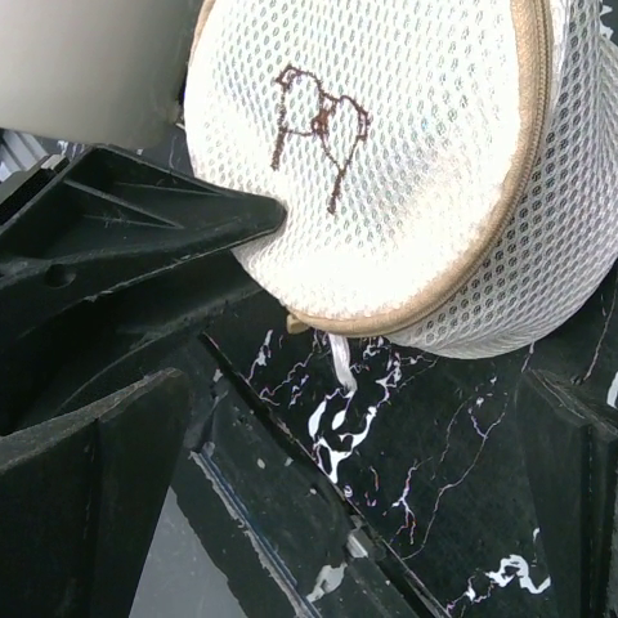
Question: The gripper won't move. Which way, right or left in this image, does the laundry bag @ (435, 122) have to travel to get in line with it?
Answer: left

Question: Which way, left or right, should the dark-brown line drawing @ (330, 102) be dragged across the image to reach the laundry bag @ (435, 122)?
Answer: right

Question: If the gripper moves 56 mm forward, will its fingertips overshoot the dark-brown line drawing @ (330, 102)? Answer yes or no.
Answer: no

